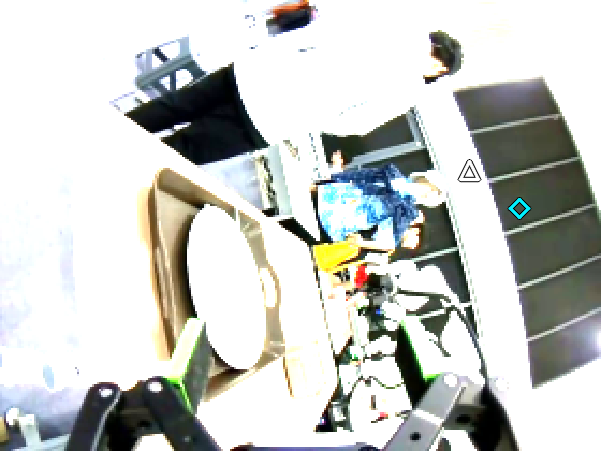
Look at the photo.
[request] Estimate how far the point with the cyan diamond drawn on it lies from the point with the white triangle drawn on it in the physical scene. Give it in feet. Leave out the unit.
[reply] 2.9
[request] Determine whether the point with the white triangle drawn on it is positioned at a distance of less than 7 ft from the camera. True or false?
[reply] False.
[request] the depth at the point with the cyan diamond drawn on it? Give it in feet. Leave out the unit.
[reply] 13.1
